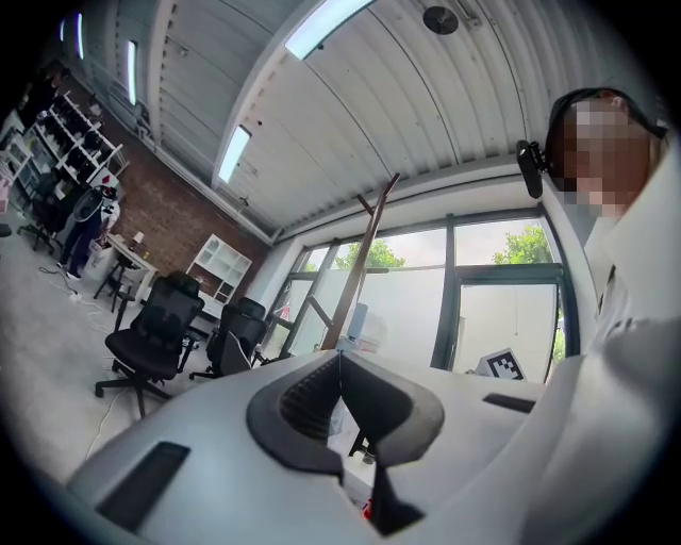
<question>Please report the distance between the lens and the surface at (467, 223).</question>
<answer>1.36m.</answer>
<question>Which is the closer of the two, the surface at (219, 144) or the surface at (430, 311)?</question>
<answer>The surface at (430, 311).</answer>
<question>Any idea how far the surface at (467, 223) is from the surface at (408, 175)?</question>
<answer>0.83m.</answer>
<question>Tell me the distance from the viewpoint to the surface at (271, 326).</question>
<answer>2.69m.</answer>
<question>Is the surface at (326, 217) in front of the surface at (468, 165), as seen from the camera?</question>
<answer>No.</answer>
